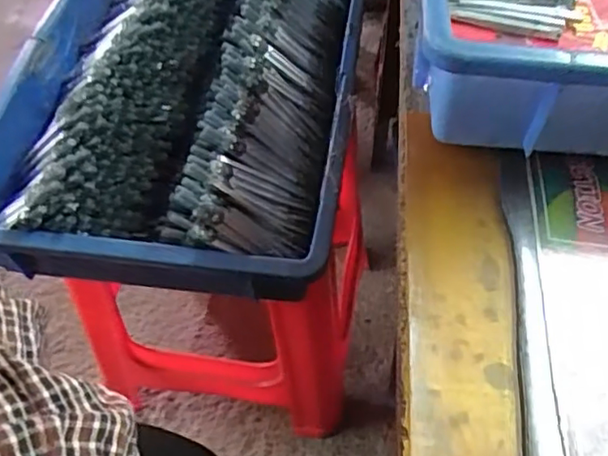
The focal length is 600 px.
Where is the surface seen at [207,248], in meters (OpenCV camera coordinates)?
(-0.068, 0.015, 0.434)

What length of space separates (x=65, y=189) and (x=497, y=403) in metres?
0.33

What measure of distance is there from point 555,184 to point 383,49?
73.3cm

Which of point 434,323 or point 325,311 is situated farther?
point 325,311

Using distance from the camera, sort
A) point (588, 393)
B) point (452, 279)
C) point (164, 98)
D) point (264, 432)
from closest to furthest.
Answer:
point (588, 393) < point (452, 279) < point (164, 98) < point (264, 432)

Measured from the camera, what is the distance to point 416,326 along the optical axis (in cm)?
28.6

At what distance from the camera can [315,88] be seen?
569 millimetres

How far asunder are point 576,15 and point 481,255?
23.1 centimetres

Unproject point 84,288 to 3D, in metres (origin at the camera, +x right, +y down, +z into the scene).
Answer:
(-0.247, 0.070, 0.705)

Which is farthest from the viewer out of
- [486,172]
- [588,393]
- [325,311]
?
[325,311]

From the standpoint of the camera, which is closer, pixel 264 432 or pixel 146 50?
pixel 146 50

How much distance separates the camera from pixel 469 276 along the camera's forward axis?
0.995 feet

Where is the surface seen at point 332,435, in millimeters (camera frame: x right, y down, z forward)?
(45, 316, 901)

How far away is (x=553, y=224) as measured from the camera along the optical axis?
323mm

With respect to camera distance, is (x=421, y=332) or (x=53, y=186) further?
(x=53, y=186)

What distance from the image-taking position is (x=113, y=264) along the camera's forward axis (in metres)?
0.46

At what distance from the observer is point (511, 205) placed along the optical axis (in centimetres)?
33.0

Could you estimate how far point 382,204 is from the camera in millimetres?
1085

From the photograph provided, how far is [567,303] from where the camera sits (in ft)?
0.96

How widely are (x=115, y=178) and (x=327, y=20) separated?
0.946 ft

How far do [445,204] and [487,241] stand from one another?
3.3 centimetres

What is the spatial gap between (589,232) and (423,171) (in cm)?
10.1

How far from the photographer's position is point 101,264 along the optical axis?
0.46 metres
